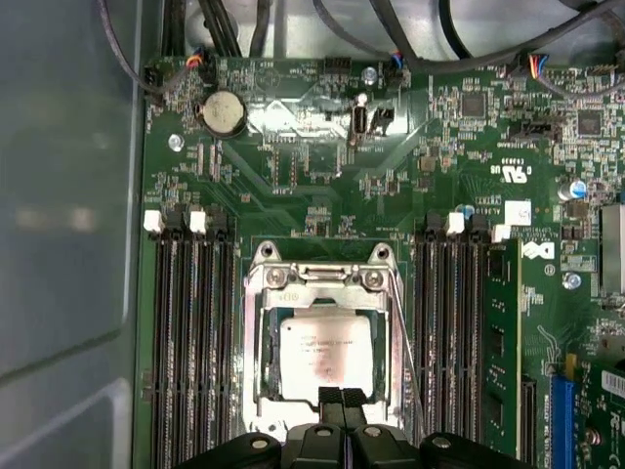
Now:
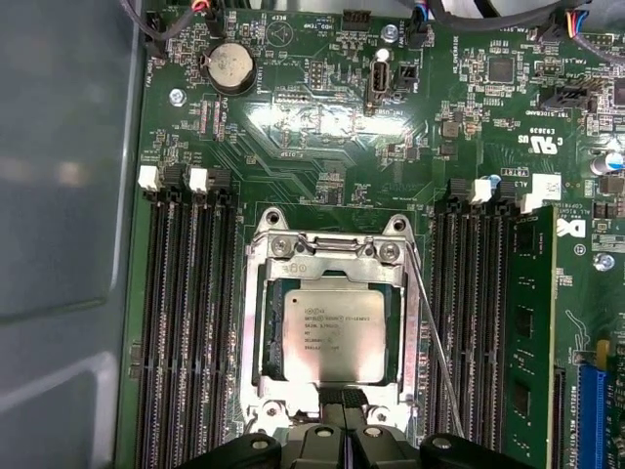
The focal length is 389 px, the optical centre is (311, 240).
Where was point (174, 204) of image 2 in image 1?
[176, 242]
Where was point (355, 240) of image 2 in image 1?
[343, 270]
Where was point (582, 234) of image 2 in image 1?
[551, 256]
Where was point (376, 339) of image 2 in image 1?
[364, 360]
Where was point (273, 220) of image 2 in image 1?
[268, 253]
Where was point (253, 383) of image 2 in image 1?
[254, 401]
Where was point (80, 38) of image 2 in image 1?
[87, 104]
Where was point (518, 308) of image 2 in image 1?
[491, 328]
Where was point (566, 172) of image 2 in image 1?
[536, 198]
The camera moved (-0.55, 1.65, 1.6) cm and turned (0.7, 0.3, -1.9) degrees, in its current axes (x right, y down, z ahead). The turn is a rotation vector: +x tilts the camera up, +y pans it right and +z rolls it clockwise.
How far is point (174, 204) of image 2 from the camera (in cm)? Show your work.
In image 1: (176, 242)
Lens distortion: small
With the camera's turn undone = (176, 242) rotated by (-0.7, -0.3, 1.9) degrees = (174, 242)
Parallax in y = 242 - 204 = 38 px
Pixels from centre = 242 - 240 = 2 px
Depth = (focal length · move down - pixels from centre · move ahead) / parallax = (389 · 1.65 - 2 · 1.6) / 38 = (641.85 - 3.2) / 38 = 638.65 / 38 = 16.8 cm
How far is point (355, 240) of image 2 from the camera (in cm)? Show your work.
In image 1: (343, 270)
Lens distortion: small
With the camera's turn undone = (343, 270) rotated by (-0.7, -0.3, 1.9) degrees = (340, 276)
Parallax in y = 276 - 240 = 36 px
Pixels from centre = 276 - 240 = 36 px
Depth = (focal length · move down - pixels from centre · move ahead) / parallax = (389 · 1.65 - 36 · 1.6) / 36 = (641.85 - 57.6) / 36 = 584.25 / 36 = 16.2 cm
